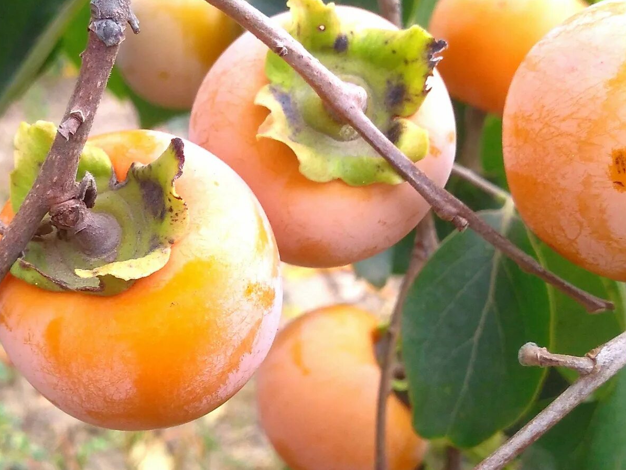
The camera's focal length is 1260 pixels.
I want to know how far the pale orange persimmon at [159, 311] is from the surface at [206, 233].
1.8cm
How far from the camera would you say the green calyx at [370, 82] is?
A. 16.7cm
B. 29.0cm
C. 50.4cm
B
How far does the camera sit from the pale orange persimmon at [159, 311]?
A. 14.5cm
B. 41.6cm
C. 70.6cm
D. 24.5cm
D
